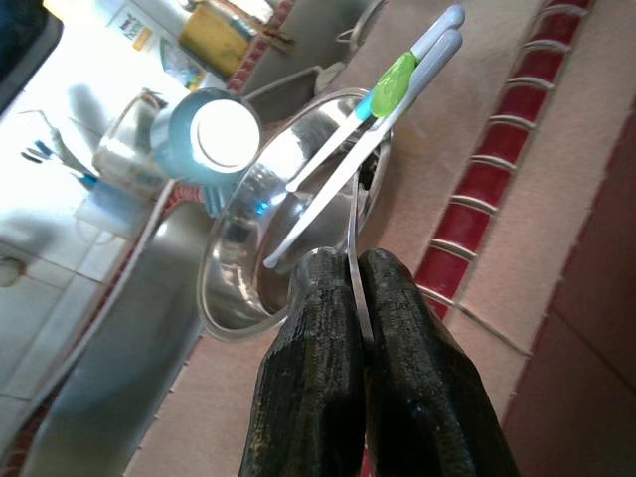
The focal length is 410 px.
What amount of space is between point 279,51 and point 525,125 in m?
0.521

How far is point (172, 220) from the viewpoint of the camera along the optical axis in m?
0.536

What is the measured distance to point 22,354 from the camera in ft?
1.795

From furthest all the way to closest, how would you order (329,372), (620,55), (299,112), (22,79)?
(22,79) → (299,112) → (620,55) → (329,372)

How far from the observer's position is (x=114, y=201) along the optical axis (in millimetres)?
528

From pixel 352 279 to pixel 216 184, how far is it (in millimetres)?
258

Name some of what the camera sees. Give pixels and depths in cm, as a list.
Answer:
- thin metal utensil (352,248): 10.4 cm

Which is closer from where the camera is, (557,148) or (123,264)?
(557,148)

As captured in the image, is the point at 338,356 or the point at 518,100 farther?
the point at 518,100

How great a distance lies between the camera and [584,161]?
0.185m

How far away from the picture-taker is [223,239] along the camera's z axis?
26.9 centimetres

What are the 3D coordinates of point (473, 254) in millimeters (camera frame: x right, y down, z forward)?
(58, 6, 154)

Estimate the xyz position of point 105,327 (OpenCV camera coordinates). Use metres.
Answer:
(-0.282, 0.116, 0.518)

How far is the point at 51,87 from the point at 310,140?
463 millimetres

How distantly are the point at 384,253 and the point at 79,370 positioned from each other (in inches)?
21.80

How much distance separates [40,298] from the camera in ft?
1.804

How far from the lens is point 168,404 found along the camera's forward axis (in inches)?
9.89

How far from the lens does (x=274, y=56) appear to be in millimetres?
598
